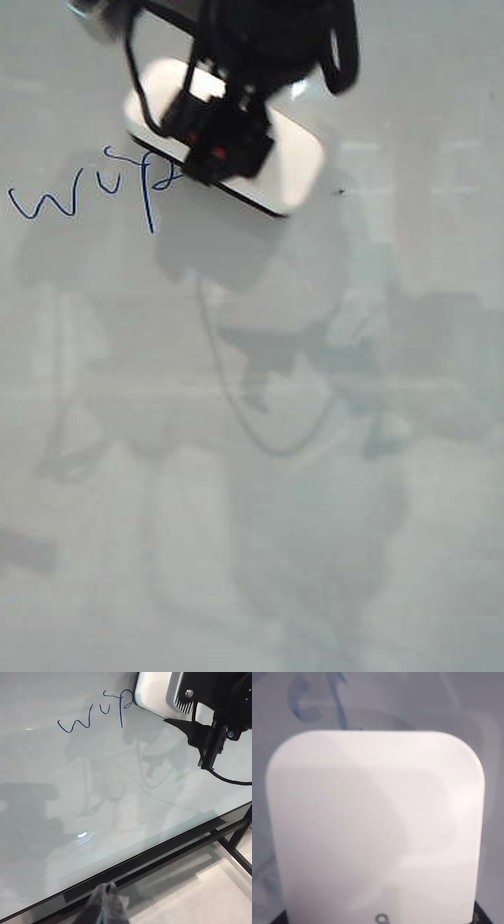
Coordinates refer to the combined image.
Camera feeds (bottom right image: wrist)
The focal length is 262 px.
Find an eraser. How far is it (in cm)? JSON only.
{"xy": [376, 835], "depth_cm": 8.3}
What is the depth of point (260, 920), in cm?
19.4
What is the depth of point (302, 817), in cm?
8.0
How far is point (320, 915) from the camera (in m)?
0.09
